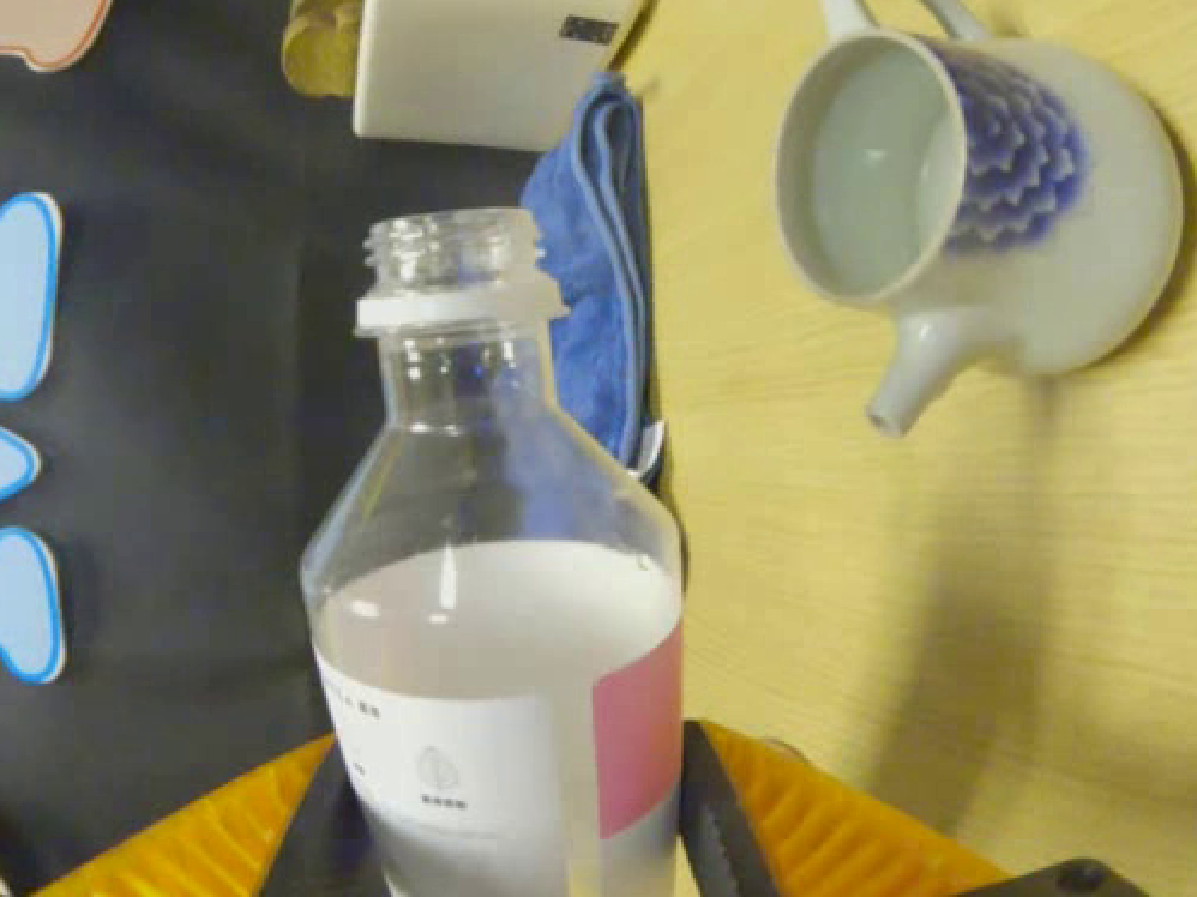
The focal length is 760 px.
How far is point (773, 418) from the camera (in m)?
0.289
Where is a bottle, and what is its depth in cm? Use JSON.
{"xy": [490, 557], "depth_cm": 9.3}
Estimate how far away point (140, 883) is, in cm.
7.4
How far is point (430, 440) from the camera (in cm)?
10.3
